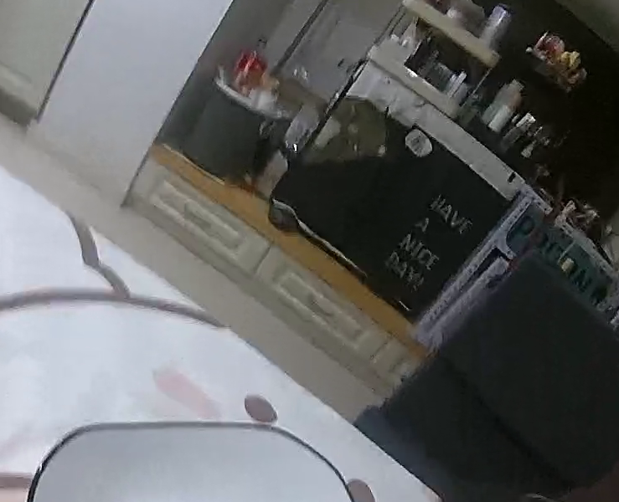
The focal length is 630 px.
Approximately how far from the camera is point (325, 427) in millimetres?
440

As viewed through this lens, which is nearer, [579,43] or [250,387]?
[250,387]

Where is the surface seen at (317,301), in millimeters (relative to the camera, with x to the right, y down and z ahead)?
(27, 161, 2010)

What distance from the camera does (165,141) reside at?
6.605 ft

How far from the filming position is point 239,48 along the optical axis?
2007 millimetres

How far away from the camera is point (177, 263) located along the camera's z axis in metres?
1.945

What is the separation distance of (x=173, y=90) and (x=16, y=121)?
0.623m

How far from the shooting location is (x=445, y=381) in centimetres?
108.8

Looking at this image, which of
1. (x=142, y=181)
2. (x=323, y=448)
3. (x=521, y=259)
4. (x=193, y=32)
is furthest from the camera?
(x=142, y=181)

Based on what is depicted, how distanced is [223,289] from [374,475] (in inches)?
62.33

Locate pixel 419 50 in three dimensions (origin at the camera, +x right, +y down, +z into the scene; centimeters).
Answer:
(35.4, -62.6, 185.8)

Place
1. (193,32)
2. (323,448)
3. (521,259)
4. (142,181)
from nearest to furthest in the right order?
1. (323,448)
2. (521,259)
3. (193,32)
4. (142,181)

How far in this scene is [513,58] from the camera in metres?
1.837

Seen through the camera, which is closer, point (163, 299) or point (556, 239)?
point (163, 299)

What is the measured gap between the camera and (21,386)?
303 millimetres

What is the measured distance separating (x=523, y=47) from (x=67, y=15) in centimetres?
143.2

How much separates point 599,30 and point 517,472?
5.166 ft

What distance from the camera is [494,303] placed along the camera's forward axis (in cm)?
101.7

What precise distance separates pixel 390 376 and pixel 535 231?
66.7cm

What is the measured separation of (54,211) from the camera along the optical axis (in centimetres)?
45.5

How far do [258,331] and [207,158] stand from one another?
1.912 feet

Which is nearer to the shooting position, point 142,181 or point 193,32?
point 193,32

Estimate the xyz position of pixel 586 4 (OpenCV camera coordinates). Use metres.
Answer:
(0.923, -0.833, 1.793)
